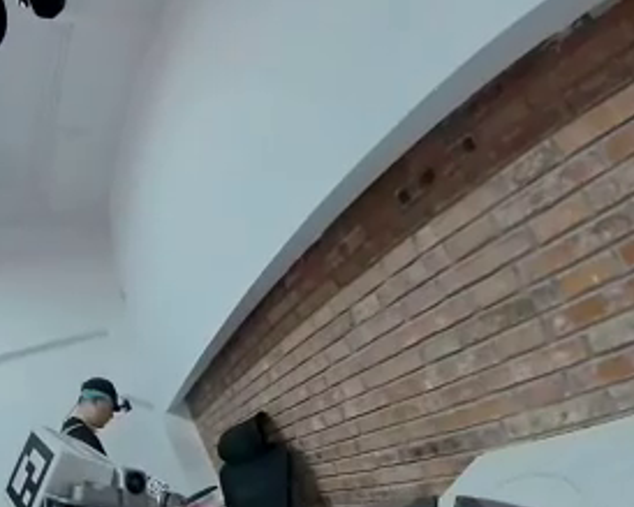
[request] What's the camera depth reading for the surface at x=459, y=380? Answer in mm. Leave out the unit.
[reply] 706
[request] depth from camera for the surface at x=167, y=346
Answer in mm. Leave out the unit.
[reply] 1984
[request] quick q: the surface at x=440, y=91 under 1000 mm from the cam? (Y/N)
[reply] Y
[request] Tell me the distance from the camera to the surface at x=544, y=35. Answer in mm. Leave out the unit.
[reply] 497
[request] The surface at x=558, y=401 vs the surface at x=482, y=156, which is nearer the lens?
[reply] surface at x=558, y=401
[request] In this picture, how far from the camera is the surface at x=547, y=105? Answer in mm. Leave out the unit.
[reply] 546
